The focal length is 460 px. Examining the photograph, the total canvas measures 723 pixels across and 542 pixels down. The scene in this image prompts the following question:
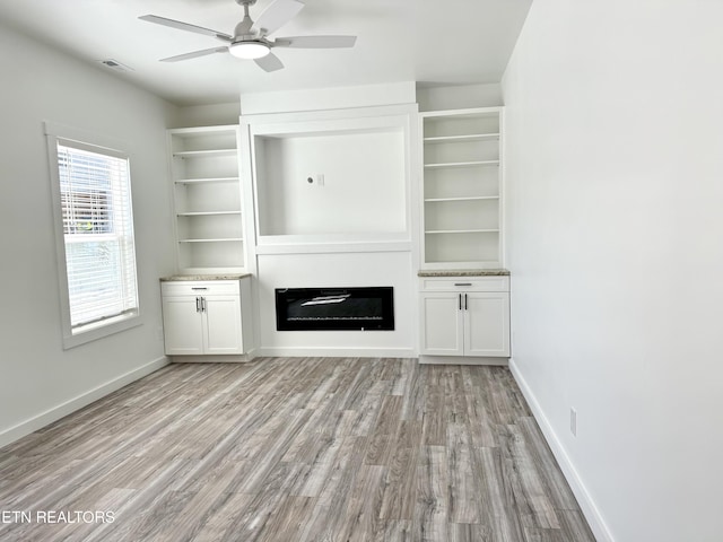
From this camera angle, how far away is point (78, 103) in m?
3.72

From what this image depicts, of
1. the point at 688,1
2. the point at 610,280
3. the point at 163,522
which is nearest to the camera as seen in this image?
the point at 688,1

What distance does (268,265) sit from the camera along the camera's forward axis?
4.96m

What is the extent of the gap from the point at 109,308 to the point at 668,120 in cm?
417

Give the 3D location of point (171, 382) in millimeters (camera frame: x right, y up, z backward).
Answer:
(-1746, -1021, -4230)

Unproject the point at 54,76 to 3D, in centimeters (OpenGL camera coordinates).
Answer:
(-232, 147, -349)

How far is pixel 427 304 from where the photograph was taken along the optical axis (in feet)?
14.6

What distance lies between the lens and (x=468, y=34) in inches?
135

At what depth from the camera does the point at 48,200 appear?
132 inches

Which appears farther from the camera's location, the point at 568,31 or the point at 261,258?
the point at 261,258

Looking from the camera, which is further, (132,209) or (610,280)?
(132,209)

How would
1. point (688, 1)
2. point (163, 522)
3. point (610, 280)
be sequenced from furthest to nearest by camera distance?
point (163, 522) → point (610, 280) → point (688, 1)

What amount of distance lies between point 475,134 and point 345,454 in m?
3.32

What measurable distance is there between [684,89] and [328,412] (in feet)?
9.34

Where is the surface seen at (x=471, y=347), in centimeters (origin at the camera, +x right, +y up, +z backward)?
(105, -73, -439)

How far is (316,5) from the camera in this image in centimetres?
288

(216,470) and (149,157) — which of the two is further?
(149,157)

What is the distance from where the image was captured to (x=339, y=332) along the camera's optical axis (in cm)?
491

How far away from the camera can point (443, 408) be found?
3375 millimetres

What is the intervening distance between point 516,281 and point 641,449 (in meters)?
2.52

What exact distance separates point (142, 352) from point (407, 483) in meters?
3.15

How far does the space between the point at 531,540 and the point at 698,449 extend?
1026mm

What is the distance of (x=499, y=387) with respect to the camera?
3793mm
